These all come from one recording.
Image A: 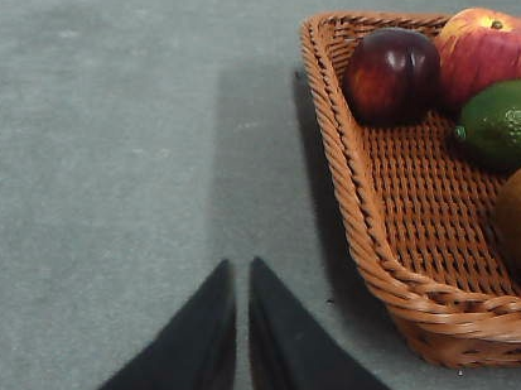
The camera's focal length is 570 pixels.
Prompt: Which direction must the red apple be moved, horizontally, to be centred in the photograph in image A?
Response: left

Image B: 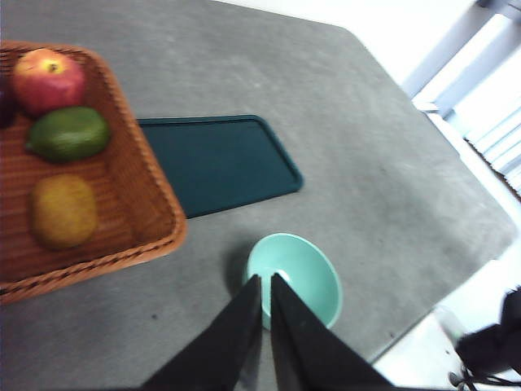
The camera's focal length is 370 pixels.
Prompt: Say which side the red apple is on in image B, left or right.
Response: left

